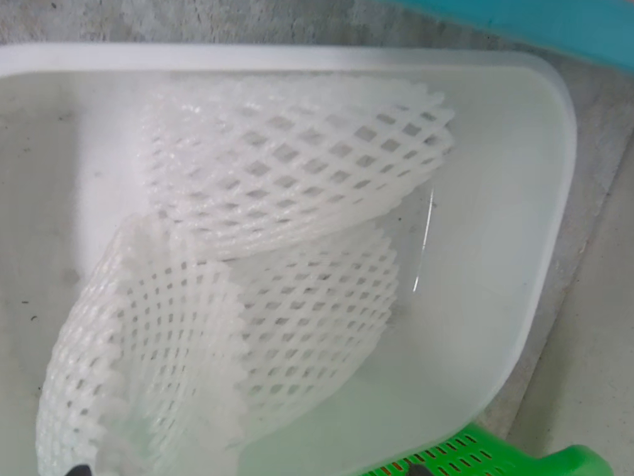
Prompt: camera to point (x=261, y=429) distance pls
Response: approx. 19 centimeters

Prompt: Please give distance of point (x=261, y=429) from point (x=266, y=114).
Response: approx. 13 centimeters

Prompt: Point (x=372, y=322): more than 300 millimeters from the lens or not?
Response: no

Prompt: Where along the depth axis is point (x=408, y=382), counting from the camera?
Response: approx. 24 centimeters

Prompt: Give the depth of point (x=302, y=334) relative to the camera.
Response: approx. 19 centimeters

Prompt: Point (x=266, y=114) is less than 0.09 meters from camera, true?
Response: no

